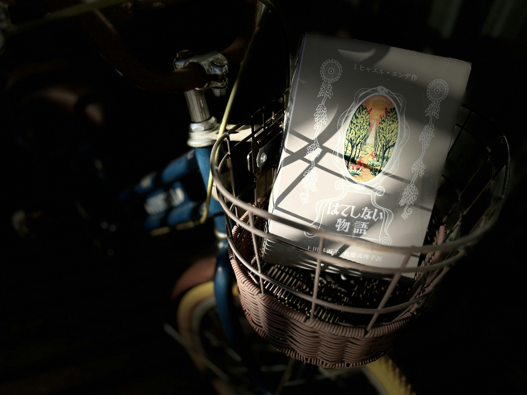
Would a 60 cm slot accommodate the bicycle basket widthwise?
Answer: yes
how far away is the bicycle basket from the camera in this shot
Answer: about 43.1 cm
